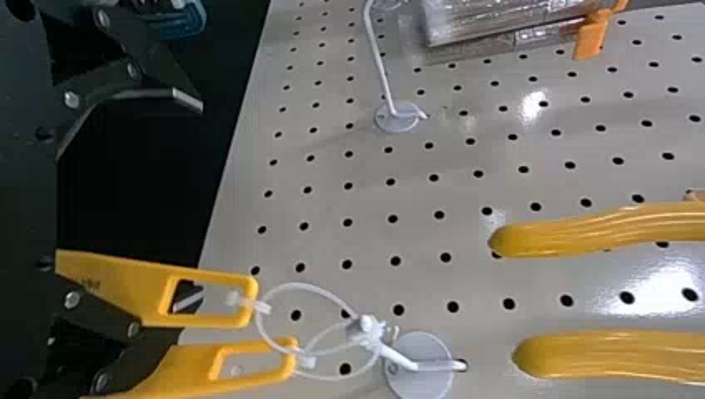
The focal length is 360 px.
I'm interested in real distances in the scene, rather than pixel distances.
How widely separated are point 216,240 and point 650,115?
0.304 metres

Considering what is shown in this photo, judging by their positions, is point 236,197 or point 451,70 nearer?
point 236,197

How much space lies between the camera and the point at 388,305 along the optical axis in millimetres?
200

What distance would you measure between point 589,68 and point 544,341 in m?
0.259

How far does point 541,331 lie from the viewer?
0.179m

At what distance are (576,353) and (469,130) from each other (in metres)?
0.190

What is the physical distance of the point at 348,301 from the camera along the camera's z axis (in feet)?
0.670

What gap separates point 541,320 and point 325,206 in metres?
0.142

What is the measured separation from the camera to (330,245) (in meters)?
0.227

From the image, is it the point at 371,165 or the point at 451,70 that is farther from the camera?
the point at 451,70

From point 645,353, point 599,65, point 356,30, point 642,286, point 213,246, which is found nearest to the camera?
point 645,353

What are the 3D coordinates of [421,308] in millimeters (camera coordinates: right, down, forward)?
(34, 60, 196)

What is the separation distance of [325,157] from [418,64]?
0.126 m

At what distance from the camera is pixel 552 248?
0.376 feet

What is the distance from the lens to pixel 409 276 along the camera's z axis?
0.679ft

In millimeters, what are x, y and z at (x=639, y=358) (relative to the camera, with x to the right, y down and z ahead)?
(75, 43, 95)

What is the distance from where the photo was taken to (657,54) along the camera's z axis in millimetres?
272

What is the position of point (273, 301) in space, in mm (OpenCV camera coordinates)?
(-50, 61, 212)

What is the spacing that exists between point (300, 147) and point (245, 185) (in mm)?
51

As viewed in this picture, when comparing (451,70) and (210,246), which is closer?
(210,246)

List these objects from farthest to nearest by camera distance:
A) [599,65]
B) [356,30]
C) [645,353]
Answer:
[356,30]
[599,65]
[645,353]

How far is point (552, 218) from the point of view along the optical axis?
212 mm

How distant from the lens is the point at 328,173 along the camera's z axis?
0.855ft
